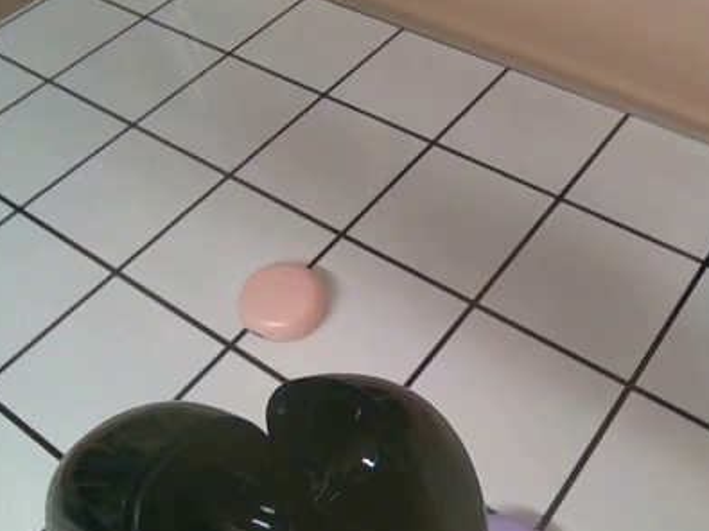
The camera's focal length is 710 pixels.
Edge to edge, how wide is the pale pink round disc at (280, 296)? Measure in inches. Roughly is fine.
2 in
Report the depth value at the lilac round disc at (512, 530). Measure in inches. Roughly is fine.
12 in
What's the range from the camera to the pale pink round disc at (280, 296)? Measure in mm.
400 mm
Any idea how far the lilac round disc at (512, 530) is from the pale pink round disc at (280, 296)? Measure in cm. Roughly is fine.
18 cm
